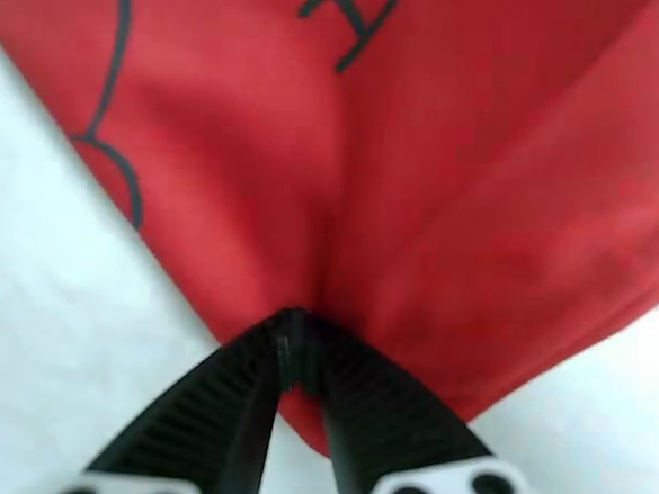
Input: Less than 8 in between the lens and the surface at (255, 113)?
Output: Yes.
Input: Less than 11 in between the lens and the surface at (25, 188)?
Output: Yes.
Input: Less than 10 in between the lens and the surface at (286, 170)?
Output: Yes.
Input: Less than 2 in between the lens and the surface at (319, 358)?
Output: No.
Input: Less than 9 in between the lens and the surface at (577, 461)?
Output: Yes.
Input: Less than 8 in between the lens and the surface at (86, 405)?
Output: Yes.
